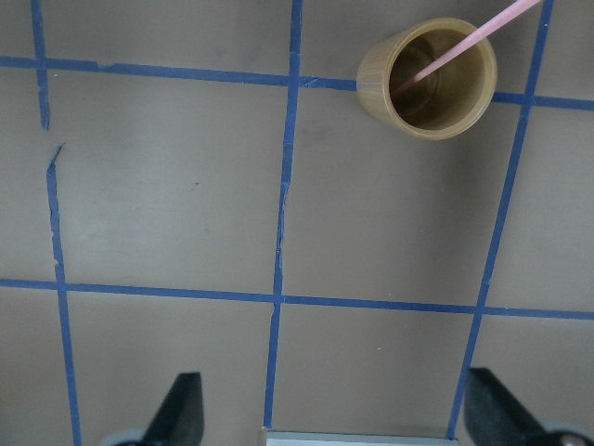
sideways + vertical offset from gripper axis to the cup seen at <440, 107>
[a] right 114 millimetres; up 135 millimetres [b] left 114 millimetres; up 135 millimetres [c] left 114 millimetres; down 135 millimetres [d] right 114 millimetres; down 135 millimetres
a
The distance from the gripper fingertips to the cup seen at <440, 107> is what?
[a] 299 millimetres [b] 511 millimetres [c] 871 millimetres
a
